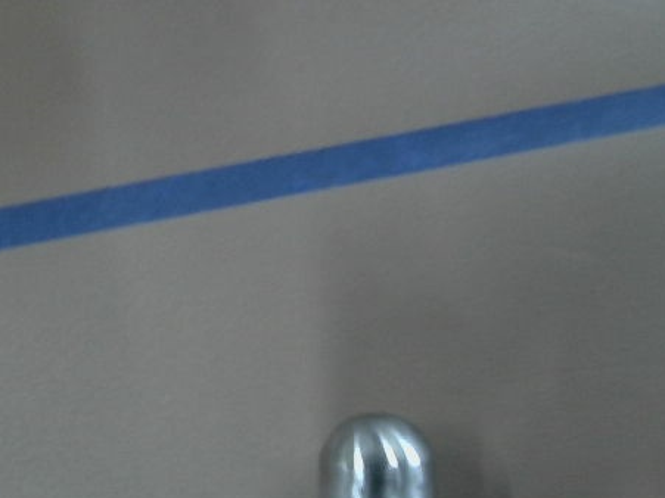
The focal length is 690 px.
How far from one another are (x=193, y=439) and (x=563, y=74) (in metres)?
0.12

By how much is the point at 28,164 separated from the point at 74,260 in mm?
25

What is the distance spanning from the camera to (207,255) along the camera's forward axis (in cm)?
16.4

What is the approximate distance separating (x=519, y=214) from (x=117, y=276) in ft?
0.32

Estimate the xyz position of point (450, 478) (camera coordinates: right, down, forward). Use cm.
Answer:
(2.8, 5.5, 16.1)

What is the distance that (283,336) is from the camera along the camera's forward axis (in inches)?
6.39

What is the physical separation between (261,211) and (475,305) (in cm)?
5.6

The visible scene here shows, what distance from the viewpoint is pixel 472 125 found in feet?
0.55

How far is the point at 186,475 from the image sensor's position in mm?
160

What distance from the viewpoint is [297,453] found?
0.16 m

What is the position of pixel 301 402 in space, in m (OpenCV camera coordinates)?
(-0.007, 0.037, 0.161)

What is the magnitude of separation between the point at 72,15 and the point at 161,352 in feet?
0.27

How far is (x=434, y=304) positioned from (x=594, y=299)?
3.8 centimetres

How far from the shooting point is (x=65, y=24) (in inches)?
6.56

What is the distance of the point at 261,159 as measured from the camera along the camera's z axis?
16.5cm

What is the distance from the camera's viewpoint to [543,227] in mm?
165

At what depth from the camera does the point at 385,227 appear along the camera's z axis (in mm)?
164

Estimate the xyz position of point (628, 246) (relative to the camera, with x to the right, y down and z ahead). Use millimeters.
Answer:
(71, 0, 165)
